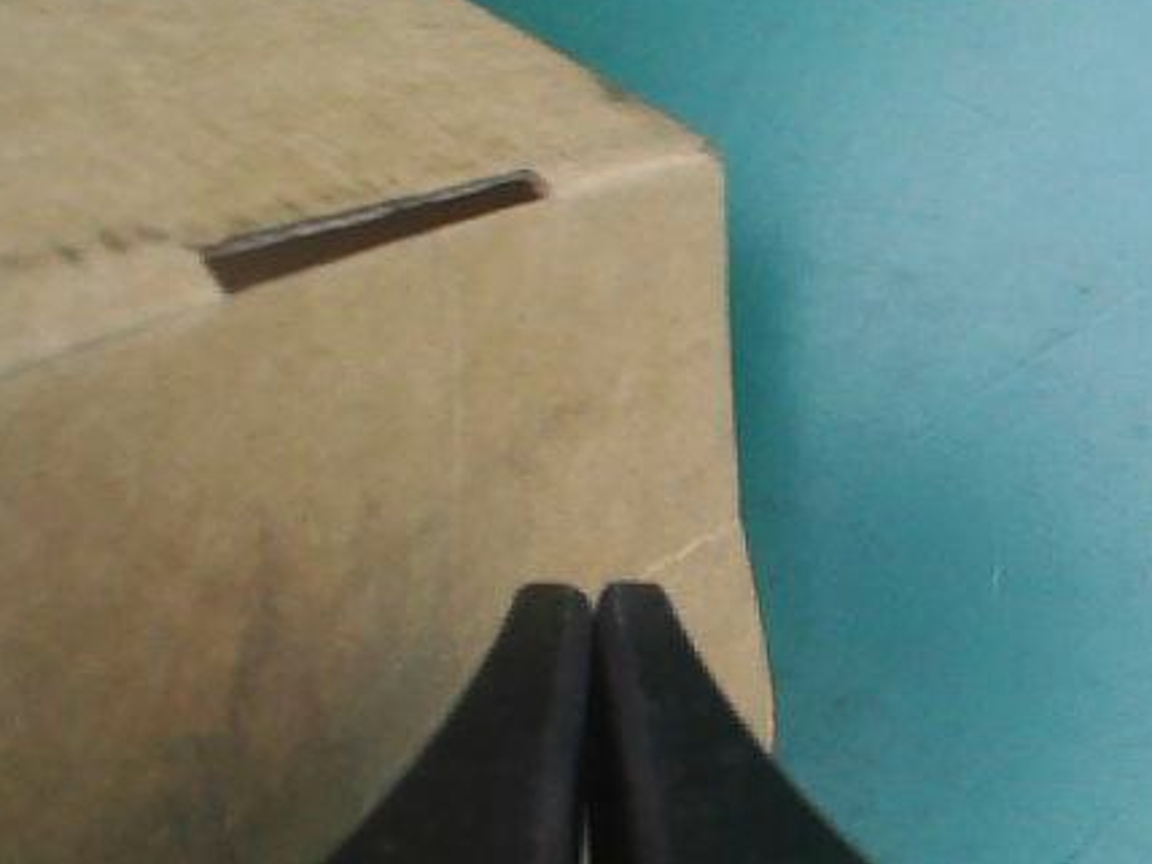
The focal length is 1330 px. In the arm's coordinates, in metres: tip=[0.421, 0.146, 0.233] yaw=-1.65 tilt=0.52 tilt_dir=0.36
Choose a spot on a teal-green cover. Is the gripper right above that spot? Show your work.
Teal-green cover: at (1064, 286)
Where the gripper would land: (754, 572)
Error right in the picture ≈ 0.059 m
Error up in the picture ≈ 0.056 m
Picture right, in the arm's axes = (cos(yaw), sin(yaw)) = (cos(-1.65), sin(-1.65)) = (-0.079, -0.997)
Picture up, in the arm's axes = (-sin(yaw), cos(yaw)) = (0.997, -0.079)
Move = error right · picture right + error up · picture up = 0.059 · (-0.079, -0.997) + 0.056 · (0.997, -0.079) = (0.051, -0.063) m
New position = tip + move = (0.421, 0.146) + (0.051, -0.063) = (0.472, 0.083) m
Length of the move = √(0.051² + (-0.063)²) = 0.081 m
Lined up (within 0.02 m)? 0.081 ≥ 0.02, so no
